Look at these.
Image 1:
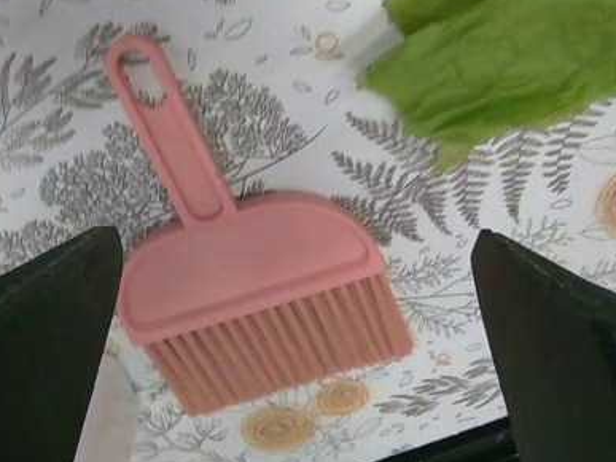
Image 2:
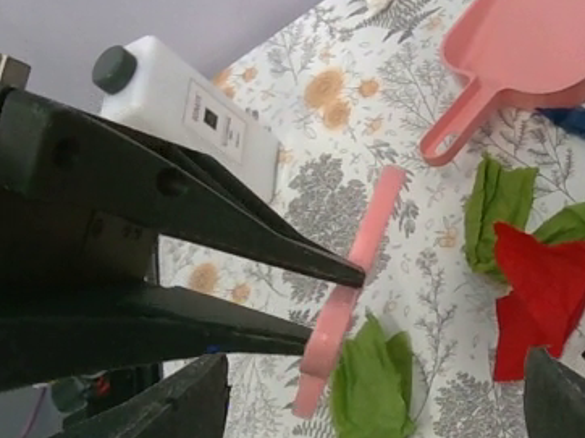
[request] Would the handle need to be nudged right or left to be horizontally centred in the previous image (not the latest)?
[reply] Right
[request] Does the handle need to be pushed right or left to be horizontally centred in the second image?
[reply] Left
